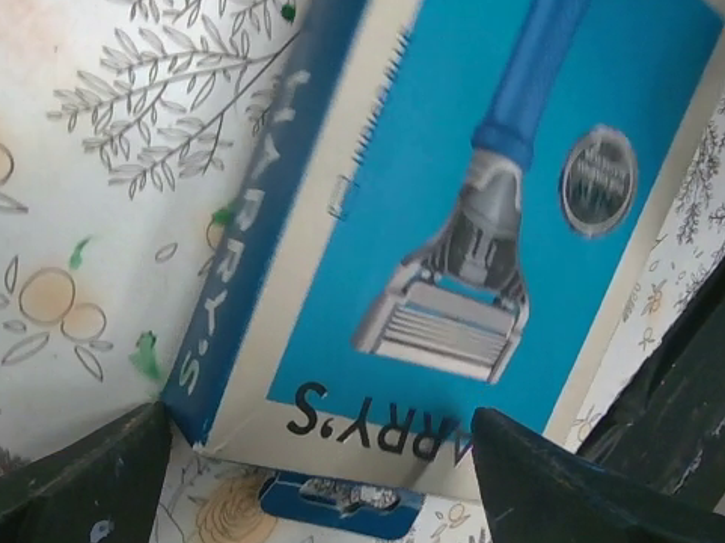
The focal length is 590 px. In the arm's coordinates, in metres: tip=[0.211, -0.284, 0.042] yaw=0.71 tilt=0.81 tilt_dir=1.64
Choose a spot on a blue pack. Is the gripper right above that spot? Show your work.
Blue pack: at (468, 168)
Where the gripper would land: (318, 419)
Gap right in the image ≈ 0.030 m
Gap up in the image ≈ 0.061 m
Image right, in the arm's axes = (cos(yaw), sin(yaw)) = (cos(0.71), sin(0.71)) = (0.758, 0.652)
Image up, in the arm's axes = (-sin(yaw), cos(yaw)) = (-0.652, 0.758)
Move = gap right × image right + gap up × image up = 0.030 × (0.758, 0.652) + 0.061 × (-0.652, 0.758) = (-0.017, 0.066) m
New position = tip + move = (0.211, -0.284) + (-0.017, 0.066) = (0.194, -0.218) m
Distance to move = √((-0.017)² + 0.066²) = 0.068 m
Lined up (within 0.02 m)? 0.068 ≥ 0.02, so no
